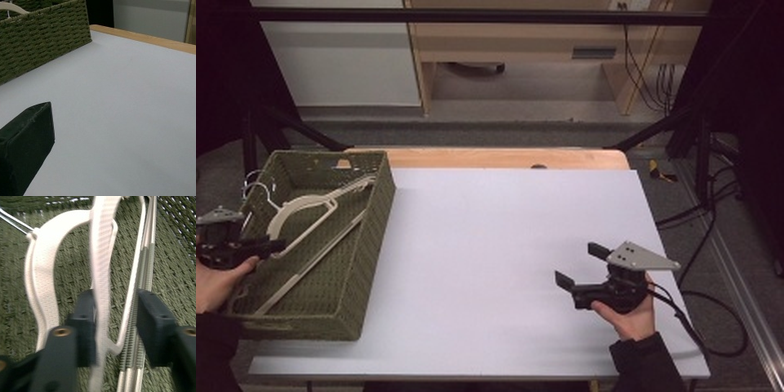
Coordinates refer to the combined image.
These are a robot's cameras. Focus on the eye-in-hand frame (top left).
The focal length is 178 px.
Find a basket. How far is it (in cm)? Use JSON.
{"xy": [17, 52], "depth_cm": 39.2}
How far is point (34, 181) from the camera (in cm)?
21.1
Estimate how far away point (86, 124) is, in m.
0.276
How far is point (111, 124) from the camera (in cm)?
27.2
